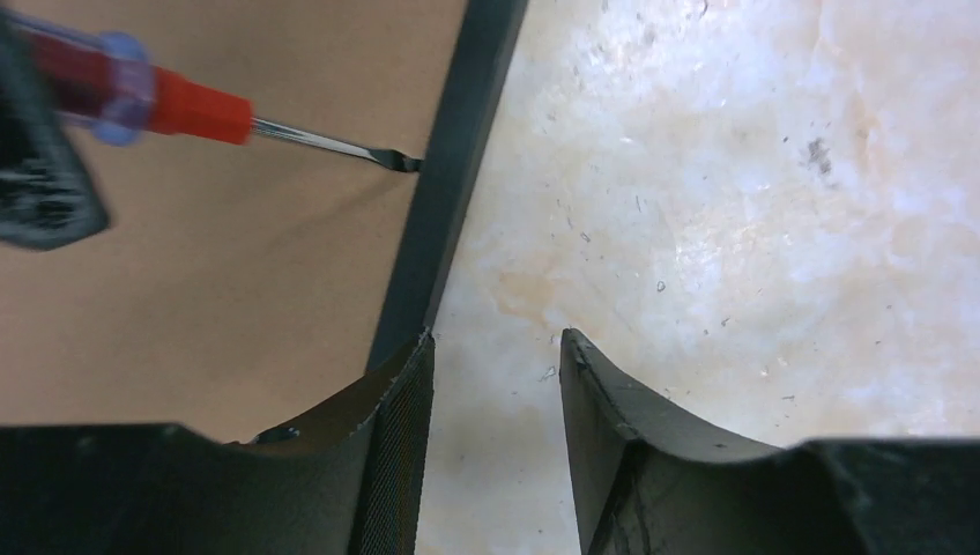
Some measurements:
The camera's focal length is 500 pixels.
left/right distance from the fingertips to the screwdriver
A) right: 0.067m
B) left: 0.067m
B

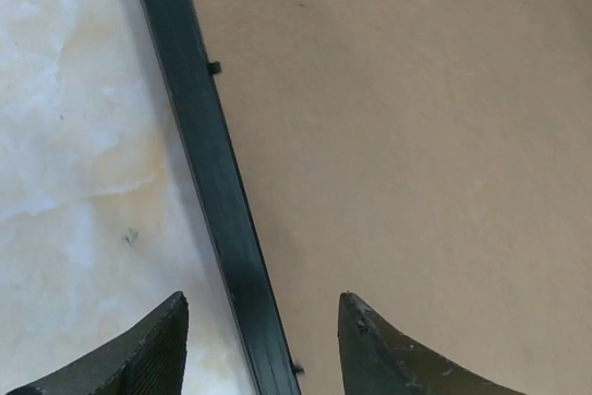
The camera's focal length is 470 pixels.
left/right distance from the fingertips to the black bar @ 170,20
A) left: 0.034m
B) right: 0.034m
A

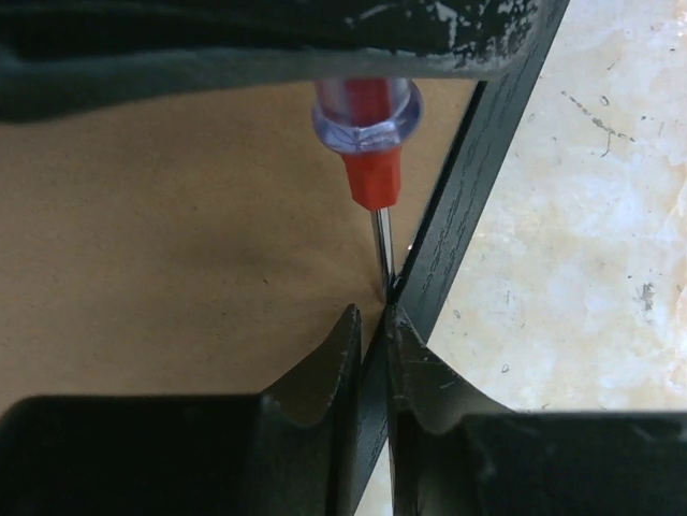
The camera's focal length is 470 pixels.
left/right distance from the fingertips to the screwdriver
left: 0.001m

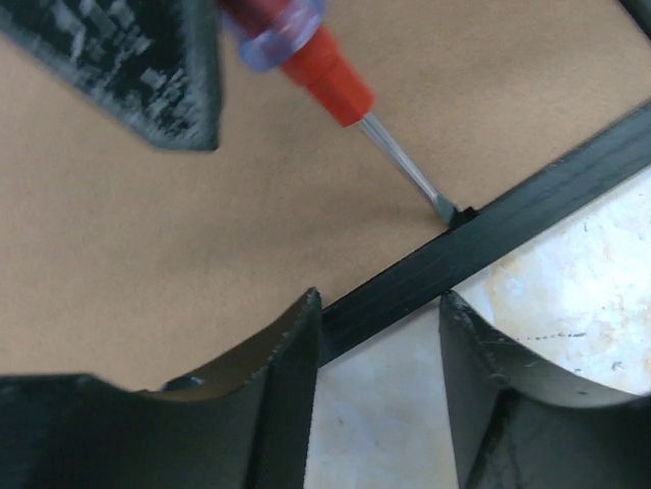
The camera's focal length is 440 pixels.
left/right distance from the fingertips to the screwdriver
left: 0.017m

